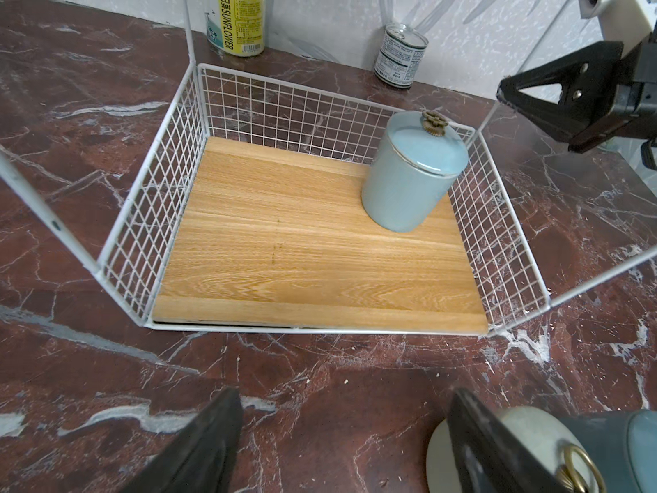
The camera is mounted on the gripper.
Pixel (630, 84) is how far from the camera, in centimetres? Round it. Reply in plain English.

Close to 19 cm.

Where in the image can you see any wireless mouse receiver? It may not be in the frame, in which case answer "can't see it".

can't see it

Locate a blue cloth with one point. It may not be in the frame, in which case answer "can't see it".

can't see it

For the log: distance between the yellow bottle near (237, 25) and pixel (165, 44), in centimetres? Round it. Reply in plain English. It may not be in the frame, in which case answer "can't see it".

10 cm

